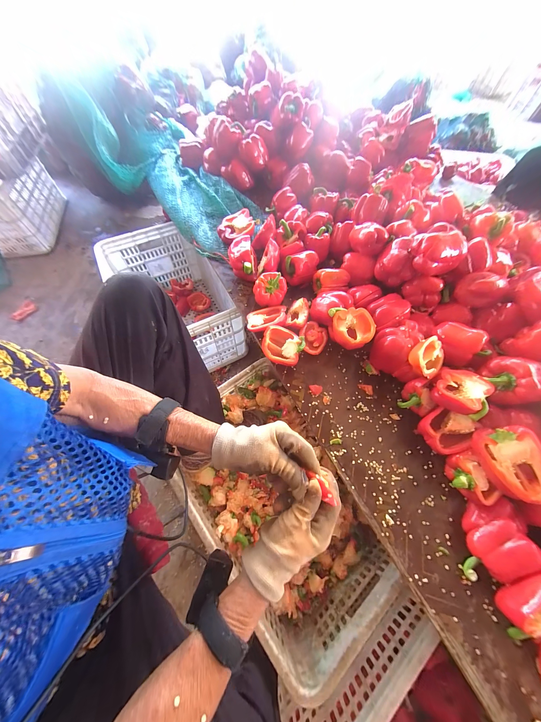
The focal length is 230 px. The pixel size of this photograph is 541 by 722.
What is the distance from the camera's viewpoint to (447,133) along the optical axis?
1.535 m

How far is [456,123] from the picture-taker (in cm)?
148.1

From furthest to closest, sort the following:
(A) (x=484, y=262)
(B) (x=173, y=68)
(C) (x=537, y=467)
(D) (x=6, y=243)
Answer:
(B) (x=173, y=68) → (D) (x=6, y=243) → (A) (x=484, y=262) → (C) (x=537, y=467)

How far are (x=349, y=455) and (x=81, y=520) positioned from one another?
403mm

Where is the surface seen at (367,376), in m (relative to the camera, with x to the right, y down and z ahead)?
(0.221, 0.035, 0.526)

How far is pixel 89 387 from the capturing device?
0.284 meters

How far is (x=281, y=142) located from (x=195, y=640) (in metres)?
1.172

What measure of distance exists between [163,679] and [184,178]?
1.113 meters

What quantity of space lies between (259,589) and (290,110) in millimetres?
1127

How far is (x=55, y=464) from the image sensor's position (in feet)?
0.617

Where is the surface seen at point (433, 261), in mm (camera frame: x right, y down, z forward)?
(351, -214, 495)

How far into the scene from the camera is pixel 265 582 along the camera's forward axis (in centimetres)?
24.3

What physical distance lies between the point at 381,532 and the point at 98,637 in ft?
1.373

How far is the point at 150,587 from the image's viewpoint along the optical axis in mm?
331

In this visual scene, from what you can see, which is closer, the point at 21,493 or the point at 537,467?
the point at 21,493

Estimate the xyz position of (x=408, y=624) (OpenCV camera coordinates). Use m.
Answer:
(0.256, 0.489, 0.427)

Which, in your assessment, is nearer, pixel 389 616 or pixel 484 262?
pixel 389 616

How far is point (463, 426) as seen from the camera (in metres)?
0.428

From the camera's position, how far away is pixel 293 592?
498 mm

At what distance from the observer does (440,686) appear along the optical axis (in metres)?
0.479

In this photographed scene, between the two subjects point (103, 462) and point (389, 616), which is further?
point (389, 616)

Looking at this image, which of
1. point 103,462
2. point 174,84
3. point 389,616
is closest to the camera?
point 103,462

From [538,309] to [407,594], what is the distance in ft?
2.075
